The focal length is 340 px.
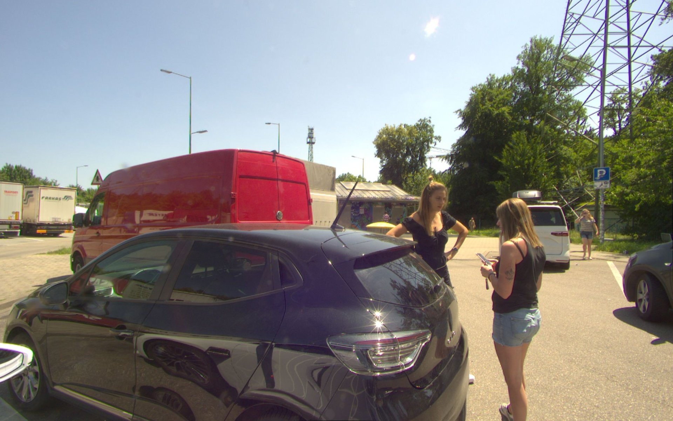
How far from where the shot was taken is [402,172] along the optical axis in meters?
64.8

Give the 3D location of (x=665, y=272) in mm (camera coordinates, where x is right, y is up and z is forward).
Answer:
(4493, -722, 4701)

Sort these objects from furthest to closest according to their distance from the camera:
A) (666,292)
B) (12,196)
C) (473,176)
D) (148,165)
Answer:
1. (473,176)
2. (12,196)
3. (148,165)
4. (666,292)

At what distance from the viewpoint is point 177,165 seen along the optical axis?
579cm

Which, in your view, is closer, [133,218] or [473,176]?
[133,218]

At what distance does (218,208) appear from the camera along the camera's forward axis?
197 inches

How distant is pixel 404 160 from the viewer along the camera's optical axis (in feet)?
208

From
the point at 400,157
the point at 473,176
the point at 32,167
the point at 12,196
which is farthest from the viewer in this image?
the point at 32,167

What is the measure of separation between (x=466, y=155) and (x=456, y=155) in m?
4.65

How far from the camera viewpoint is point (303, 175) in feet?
20.0

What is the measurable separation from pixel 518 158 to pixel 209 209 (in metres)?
32.2

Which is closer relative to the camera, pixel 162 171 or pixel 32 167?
pixel 162 171

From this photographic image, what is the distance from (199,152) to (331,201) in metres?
4.48

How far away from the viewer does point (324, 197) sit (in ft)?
30.0

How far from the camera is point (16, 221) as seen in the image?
25.2 m

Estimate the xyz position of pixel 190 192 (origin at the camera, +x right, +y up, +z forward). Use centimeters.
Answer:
(-233, 37, 545)

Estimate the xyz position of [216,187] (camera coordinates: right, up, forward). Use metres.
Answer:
(-1.79, 0.42, 5.11)

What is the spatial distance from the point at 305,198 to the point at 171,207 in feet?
7.29

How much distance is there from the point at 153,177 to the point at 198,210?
1.69 meters

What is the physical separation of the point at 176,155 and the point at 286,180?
189 cm

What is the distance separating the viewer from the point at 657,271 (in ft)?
15.7

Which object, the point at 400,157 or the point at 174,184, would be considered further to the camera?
the point at 400,157

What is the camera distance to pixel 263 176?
17.5ft
